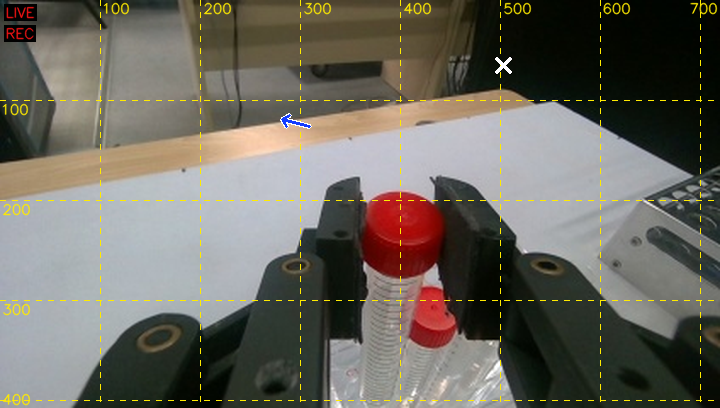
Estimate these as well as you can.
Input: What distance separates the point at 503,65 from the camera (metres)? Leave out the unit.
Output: 1.38
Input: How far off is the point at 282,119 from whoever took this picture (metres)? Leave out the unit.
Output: 1.86
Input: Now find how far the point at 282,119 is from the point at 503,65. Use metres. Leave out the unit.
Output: 1.05
